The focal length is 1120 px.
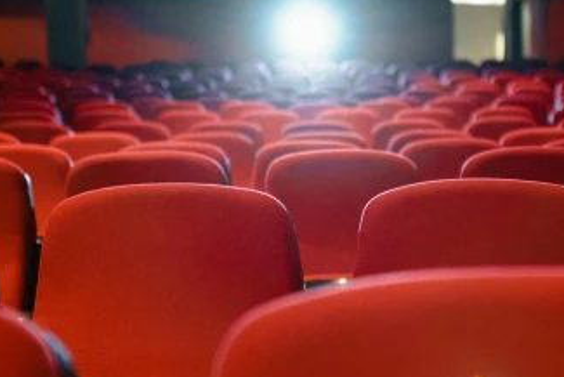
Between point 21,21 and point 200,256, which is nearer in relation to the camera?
point 200,256

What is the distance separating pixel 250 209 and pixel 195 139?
11.2 feet

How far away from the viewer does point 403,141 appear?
5537mm

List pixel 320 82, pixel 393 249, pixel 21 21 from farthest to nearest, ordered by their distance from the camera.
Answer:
pixel 21 21 > pixel 320 82 > pixel 393 249

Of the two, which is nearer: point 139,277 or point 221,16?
point 139,277

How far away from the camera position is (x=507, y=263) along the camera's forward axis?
2444 mm

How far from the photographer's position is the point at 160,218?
8.98 feet

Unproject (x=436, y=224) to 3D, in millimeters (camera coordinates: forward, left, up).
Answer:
(2496, -348, -82)

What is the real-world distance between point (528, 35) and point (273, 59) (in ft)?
19.7

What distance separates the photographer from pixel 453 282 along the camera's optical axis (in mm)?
1075

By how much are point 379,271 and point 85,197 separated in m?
0.78

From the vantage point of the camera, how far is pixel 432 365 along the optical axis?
1055 mm

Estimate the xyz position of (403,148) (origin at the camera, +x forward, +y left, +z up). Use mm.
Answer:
(4879, -534, 175)

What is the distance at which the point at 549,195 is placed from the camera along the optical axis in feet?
8.12

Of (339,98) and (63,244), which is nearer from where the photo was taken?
(63,244)

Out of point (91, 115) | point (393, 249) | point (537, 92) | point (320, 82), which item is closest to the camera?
point (393, 249)

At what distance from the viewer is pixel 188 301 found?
9.02 feet

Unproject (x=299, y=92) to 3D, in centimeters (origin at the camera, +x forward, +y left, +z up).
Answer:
(1471, -24, 125)

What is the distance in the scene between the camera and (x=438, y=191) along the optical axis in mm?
2519

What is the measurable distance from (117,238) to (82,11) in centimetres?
1884

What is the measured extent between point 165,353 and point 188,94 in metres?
11.7

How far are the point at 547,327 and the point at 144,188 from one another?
180cm

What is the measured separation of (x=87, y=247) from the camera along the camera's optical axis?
277cm
